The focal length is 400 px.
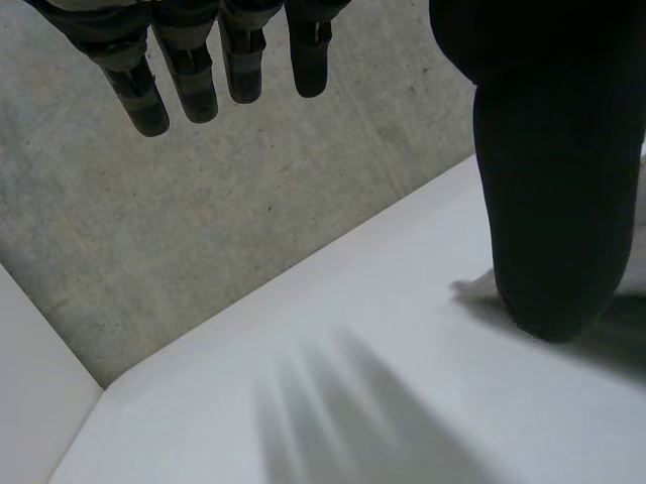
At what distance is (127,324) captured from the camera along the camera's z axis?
60.0 centimetres

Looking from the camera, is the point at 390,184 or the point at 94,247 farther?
the point at 390,184

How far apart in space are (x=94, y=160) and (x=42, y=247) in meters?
0.144

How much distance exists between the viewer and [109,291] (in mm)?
588

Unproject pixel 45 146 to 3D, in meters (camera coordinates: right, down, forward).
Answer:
(-0.385, -0.137, 0.544)

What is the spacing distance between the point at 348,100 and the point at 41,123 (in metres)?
0.445

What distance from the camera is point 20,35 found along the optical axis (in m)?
0.522

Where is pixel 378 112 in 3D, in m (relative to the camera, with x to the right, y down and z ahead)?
(0.089, -0.220, 0.654)

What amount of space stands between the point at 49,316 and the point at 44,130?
26.4 centimetres

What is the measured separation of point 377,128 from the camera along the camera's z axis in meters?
0.657

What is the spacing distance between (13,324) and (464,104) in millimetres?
750

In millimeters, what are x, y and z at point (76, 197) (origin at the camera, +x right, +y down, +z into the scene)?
(-354, -69, 561)

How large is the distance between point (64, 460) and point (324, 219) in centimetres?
45.6

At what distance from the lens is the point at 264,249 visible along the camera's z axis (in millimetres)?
636

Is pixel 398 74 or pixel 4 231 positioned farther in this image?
pixel 398 74

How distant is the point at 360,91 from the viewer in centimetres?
64.3

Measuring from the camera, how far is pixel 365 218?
0.670m

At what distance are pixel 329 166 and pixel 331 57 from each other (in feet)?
0.560

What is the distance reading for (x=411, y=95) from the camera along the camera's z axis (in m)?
0.665

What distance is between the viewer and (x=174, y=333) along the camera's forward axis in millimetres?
617
